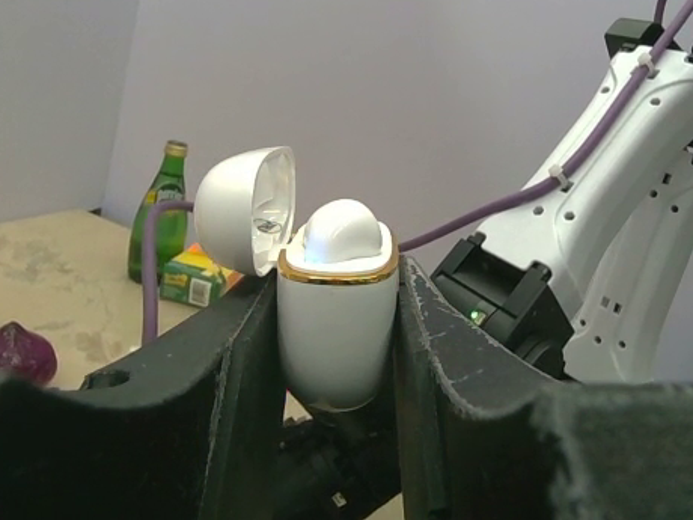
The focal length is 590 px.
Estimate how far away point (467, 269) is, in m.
0.342
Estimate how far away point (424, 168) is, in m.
0.810
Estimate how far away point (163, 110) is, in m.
0.945
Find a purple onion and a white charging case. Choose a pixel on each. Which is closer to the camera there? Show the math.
Purple onion: at (14, 350), depth ~ 47.2 cm
White charging case: at (336, 267), depth ~ 10.3 cm
Depths: 10.3 < 47.2
Answer: white charging case
